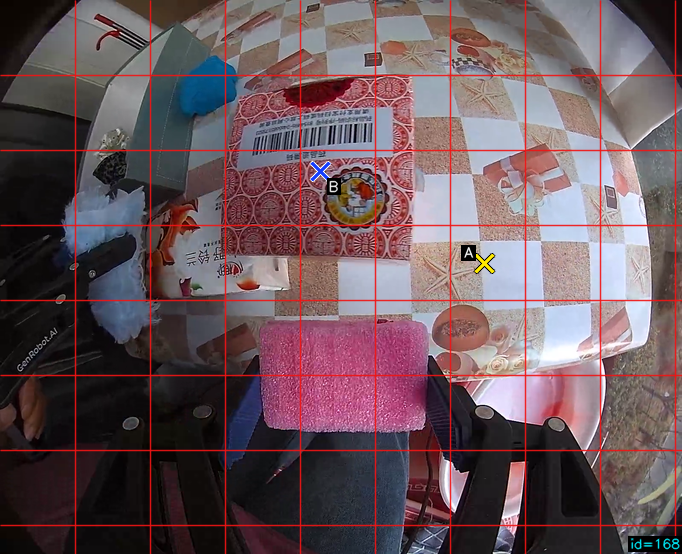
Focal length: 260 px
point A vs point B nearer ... Point B.
